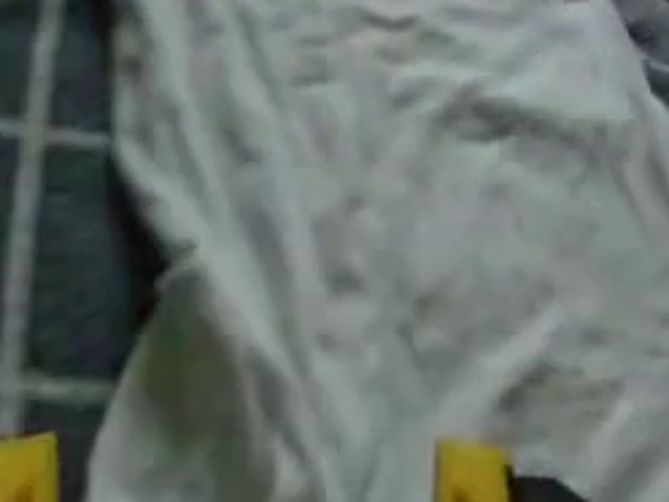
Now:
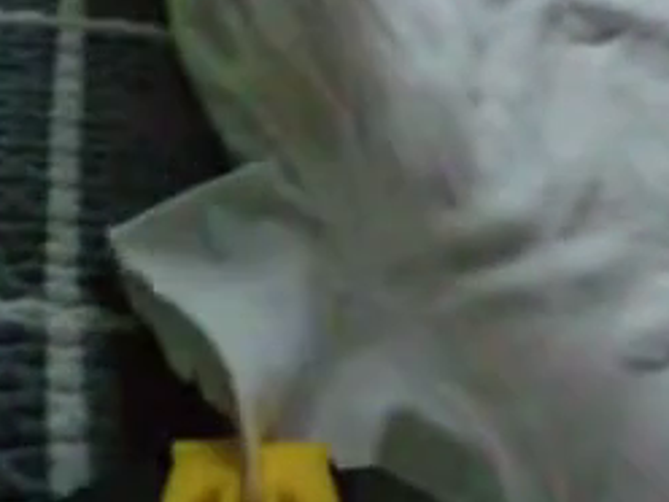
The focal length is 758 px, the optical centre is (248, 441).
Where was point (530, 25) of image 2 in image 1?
[423, 128]
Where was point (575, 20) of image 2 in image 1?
[471, 119]
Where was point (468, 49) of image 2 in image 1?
[358, 157]
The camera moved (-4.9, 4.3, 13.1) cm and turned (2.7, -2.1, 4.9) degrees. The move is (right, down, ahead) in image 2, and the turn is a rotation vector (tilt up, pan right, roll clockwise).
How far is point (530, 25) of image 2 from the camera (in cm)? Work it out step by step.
Match in image 1: (423, 128)
Lens distortion: too large to triangulate
Depth ≈ 45.2 cm
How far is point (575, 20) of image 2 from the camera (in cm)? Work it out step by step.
Match in image 1: (471, 119)
Lens distortion: too large to triangulate
Depth ≈ 47.6 cm
